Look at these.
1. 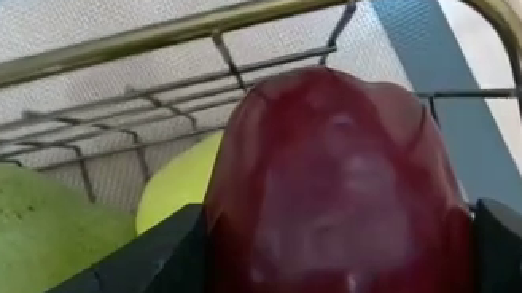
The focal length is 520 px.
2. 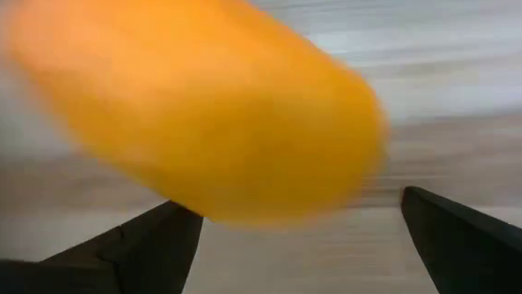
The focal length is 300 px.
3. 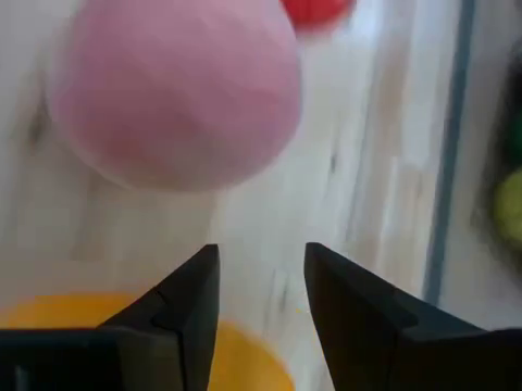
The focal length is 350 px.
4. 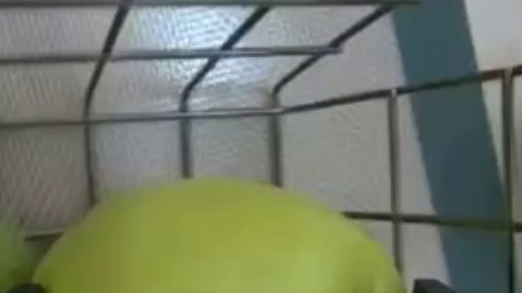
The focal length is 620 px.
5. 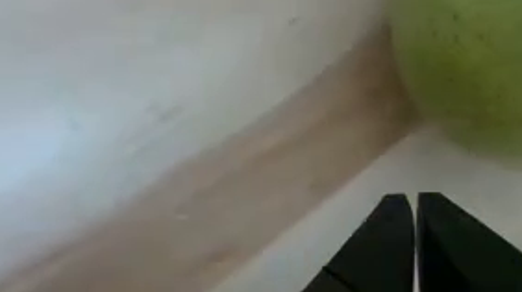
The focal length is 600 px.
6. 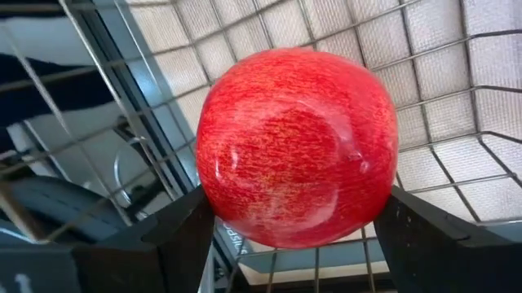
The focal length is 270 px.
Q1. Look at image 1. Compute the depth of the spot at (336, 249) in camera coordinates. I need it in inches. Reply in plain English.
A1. The camera is 3.5 inches from the spot at (336, 249).

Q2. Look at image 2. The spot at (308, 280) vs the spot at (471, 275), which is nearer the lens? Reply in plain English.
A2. The closer one is the spot at (471, 275).

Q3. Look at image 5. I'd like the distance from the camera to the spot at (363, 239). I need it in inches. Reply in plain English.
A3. It's 3.3 inches away.

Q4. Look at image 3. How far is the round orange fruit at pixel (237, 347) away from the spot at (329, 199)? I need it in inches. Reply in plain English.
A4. approx 3.9 inches

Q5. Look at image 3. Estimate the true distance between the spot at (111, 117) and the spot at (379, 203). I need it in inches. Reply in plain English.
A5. 7.6 inches or so.

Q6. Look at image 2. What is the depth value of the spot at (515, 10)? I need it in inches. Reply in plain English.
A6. Maybe 4.1 inches.

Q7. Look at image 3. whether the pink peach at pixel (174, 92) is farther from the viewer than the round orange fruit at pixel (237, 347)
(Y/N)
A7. N

